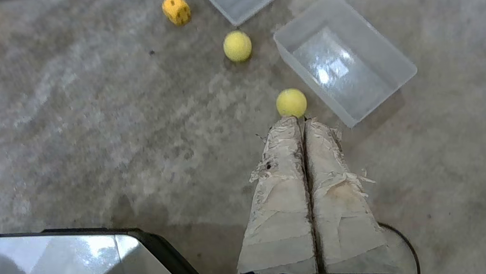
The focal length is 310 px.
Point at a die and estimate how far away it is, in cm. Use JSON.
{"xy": [175, 8], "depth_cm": 73.6}
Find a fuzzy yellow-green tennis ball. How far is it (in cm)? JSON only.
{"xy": [237, 43], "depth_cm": 69.3}
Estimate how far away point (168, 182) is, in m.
0.682
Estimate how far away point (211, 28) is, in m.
0.775
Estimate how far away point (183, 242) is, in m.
0.648
